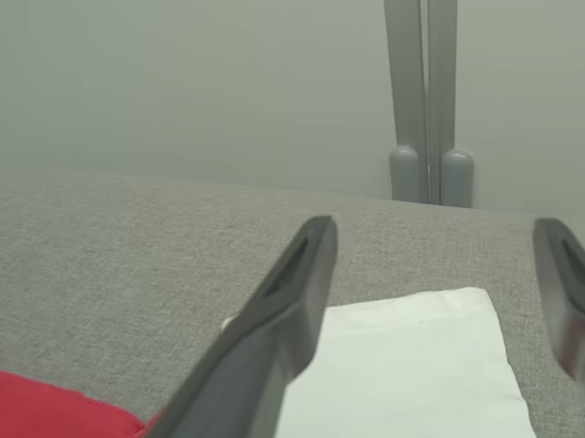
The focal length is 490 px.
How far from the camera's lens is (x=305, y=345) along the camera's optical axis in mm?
87

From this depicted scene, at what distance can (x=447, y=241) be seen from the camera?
0.293m

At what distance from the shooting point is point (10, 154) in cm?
94.3

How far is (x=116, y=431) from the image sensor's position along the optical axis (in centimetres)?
22.1

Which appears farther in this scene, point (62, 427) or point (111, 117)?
point (111, 117)

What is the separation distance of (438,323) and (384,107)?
15.88 inches

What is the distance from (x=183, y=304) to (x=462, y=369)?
152 millimetres

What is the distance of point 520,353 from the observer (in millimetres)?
216

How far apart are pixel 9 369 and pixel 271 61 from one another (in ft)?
1.458

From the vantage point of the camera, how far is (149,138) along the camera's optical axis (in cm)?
78.9

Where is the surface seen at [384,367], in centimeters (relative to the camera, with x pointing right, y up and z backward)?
(4.2, -6.8, -22.4)

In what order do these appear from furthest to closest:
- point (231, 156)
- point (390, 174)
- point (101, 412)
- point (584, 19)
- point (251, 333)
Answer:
point (231, 156) > point (390, 174) > point (584, 19) > point (101, 412) > point (251, 333)

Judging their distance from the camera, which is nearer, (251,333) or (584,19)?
(251,333)

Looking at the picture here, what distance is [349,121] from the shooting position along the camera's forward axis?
2.050 ft

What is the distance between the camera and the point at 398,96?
574 mm

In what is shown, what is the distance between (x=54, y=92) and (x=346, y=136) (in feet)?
1.473

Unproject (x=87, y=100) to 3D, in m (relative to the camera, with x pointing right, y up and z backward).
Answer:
(-0.290, 0.174, -0.788)
